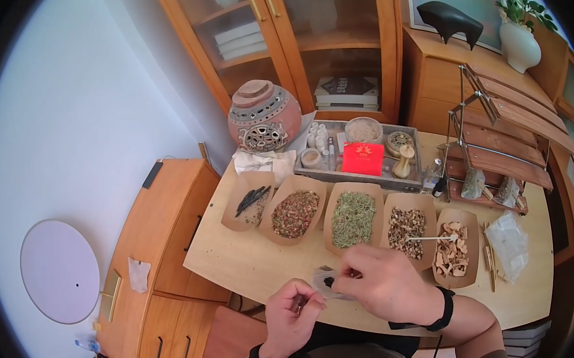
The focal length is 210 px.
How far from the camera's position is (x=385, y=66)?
0.548m

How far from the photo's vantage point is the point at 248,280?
408 mm

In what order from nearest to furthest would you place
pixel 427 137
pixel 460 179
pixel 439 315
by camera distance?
pixel 439 315 → pixel 460 179 → pixel 427 137

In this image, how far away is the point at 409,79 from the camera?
59.5 centimetres

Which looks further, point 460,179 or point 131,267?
point 131,267

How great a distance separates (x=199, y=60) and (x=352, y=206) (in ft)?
2.614

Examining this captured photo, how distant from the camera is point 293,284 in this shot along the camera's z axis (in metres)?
0.256

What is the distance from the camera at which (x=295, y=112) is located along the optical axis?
0.525m

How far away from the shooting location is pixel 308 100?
2.517ft

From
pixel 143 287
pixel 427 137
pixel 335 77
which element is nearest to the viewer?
pixel 427 137

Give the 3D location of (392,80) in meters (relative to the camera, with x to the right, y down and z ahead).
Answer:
(0.355, -0.342, 0.578)

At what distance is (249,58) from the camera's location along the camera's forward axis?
27.79 inches

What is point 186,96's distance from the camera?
903 millimetres

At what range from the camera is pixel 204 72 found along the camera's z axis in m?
0.745

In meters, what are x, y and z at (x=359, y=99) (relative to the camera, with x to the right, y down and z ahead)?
(0.290, -0.324, 0.746)

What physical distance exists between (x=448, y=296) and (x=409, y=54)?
0.707 meters

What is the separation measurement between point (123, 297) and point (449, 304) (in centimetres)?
107.7

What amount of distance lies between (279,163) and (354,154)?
0.653 feet

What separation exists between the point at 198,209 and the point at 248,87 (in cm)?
56.2

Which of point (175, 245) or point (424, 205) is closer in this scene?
point (424, 205)

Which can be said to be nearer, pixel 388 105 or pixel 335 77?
pixel 388 105

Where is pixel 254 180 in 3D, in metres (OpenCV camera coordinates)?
(-0.089, 0.005, 0.555)

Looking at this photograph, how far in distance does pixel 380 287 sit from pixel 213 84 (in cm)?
91.5
